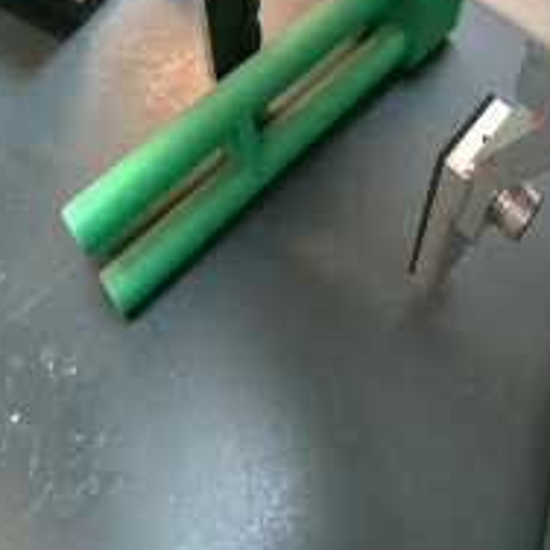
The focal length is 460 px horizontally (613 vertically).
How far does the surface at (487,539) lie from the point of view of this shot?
11.2 centimeters
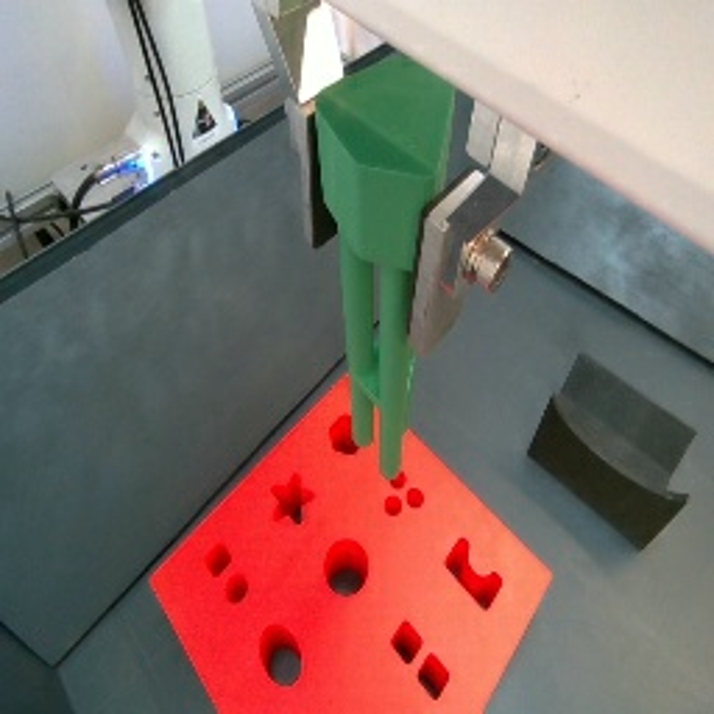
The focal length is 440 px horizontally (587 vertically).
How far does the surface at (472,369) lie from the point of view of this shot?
51.6 centimeters
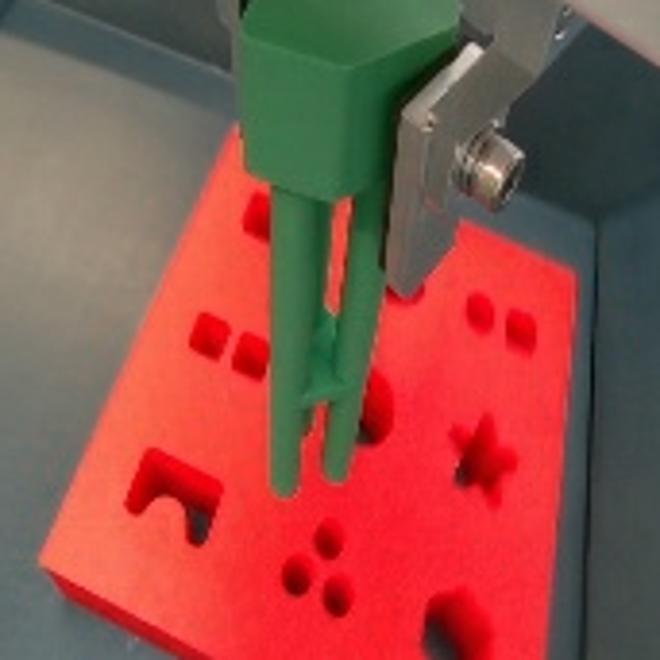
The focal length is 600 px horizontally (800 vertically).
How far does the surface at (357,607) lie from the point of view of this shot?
28.3 centimeters
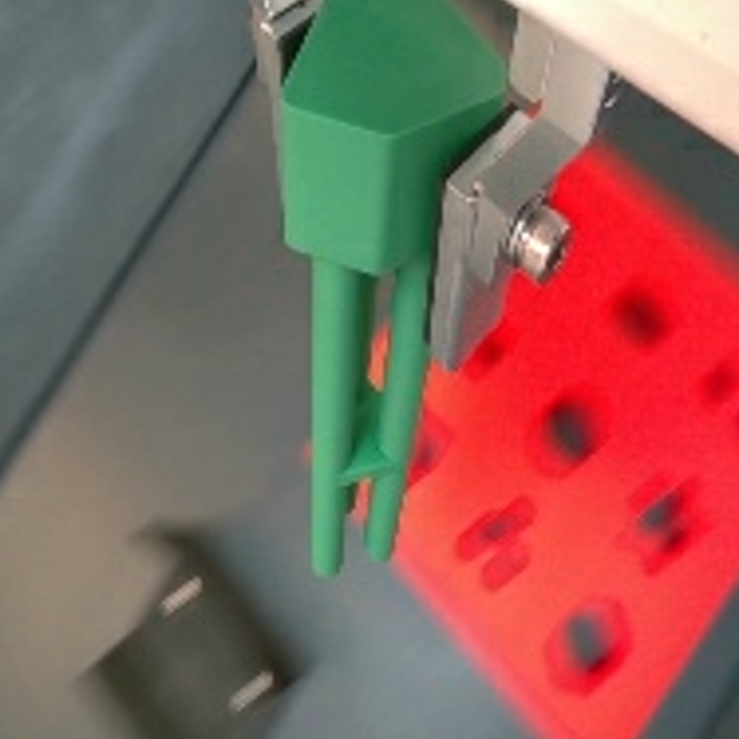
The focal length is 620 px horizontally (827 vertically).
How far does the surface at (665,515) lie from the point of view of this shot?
36.4 centimeters
